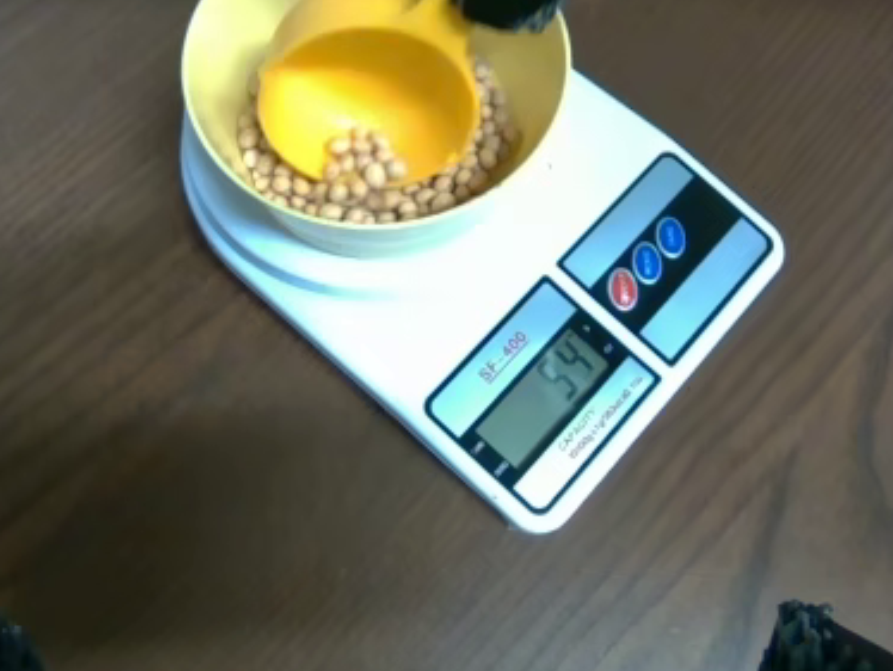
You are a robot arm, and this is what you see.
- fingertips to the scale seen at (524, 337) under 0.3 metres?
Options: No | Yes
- Yes
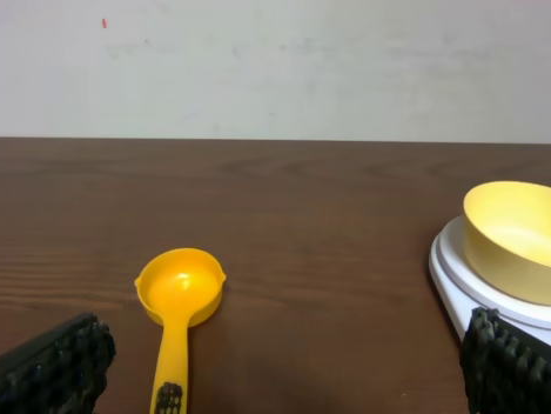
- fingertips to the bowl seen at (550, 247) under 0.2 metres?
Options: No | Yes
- No
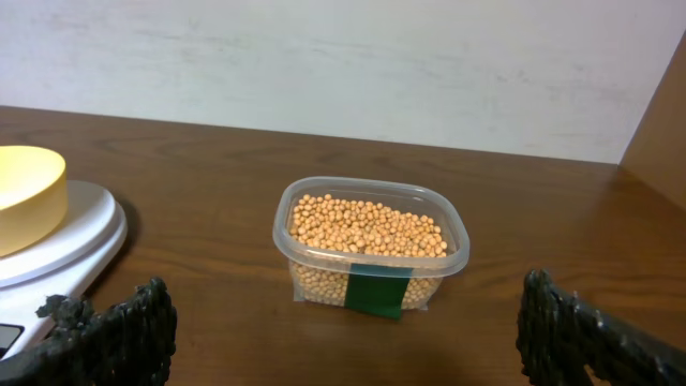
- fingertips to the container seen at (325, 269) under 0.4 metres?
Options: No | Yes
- Yes
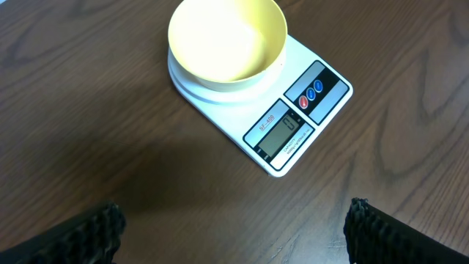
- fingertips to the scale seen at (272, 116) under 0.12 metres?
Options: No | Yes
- No
